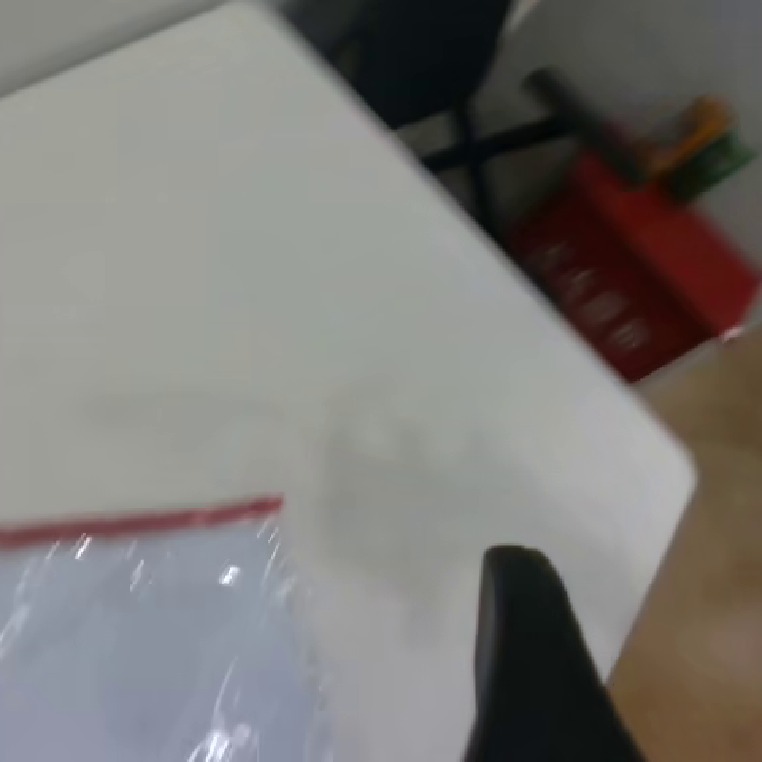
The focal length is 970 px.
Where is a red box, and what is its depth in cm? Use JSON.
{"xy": [626, 270], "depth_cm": 170.8}
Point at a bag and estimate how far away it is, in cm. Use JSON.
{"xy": [37, 651], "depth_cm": 52.4}
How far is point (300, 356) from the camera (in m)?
0.72
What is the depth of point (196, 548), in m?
0.60
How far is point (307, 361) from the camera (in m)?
0.72
